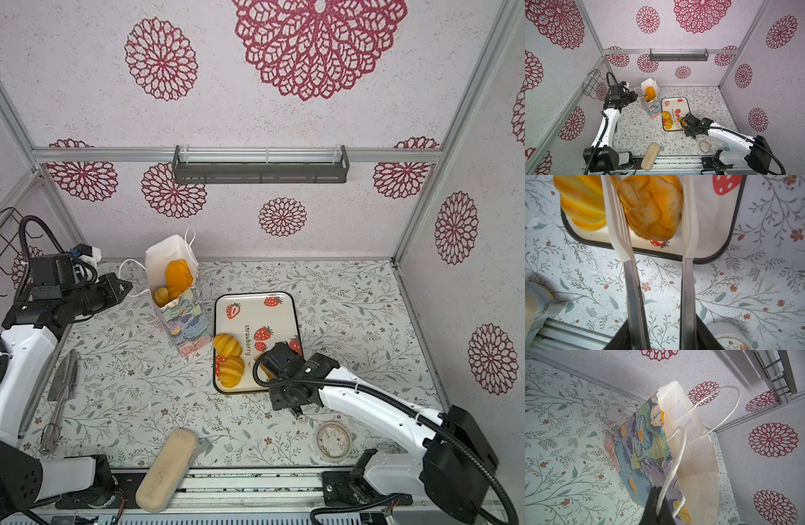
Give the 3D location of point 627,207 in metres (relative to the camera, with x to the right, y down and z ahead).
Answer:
(-0.036, -0.048, 0.095)

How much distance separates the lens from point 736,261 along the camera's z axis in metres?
0.161

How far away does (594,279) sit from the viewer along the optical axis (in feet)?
0.618

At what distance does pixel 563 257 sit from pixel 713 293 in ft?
0.943

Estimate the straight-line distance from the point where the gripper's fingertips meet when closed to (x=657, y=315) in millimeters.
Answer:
107

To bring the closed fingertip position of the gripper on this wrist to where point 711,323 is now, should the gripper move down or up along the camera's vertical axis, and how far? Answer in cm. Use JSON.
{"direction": "down", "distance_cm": 5.8}

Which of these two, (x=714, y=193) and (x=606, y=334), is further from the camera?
(x=606, y=334)

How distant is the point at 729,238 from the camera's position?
14.0 centimetres

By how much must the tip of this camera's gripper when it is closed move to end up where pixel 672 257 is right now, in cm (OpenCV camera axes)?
(1.4, -5.4, 6.0)

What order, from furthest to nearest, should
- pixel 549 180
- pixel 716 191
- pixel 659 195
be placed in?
pixel 549 180 → pixel 716 191 → pixel 659 195

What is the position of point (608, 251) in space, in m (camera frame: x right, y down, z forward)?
(-0.100, -0.014, 0.177)

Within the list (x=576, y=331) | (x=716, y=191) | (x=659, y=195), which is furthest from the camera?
(x=576, y=331)

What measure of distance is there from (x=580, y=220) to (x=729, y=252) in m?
0.227

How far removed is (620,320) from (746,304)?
0.237 meters

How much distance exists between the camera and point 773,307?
0.167 m

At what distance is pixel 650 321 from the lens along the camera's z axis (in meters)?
0.191

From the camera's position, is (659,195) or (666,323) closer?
(659,195)

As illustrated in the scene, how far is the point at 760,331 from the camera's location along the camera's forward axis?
175 millimetres

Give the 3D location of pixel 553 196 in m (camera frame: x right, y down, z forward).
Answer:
(-0.194, -0.104, 0.171)

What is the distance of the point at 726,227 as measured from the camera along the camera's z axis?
0.144m

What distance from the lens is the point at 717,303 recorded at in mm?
174

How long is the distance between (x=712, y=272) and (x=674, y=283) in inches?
2.61

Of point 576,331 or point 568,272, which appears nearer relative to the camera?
point 568,272

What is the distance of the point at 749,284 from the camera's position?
0.164 meters

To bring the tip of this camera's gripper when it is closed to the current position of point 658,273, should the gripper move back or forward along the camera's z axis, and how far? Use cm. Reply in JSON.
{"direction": "forward", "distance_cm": 8.1}

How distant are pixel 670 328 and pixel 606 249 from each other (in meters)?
0.185

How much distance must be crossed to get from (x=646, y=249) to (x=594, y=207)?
84 millimetres
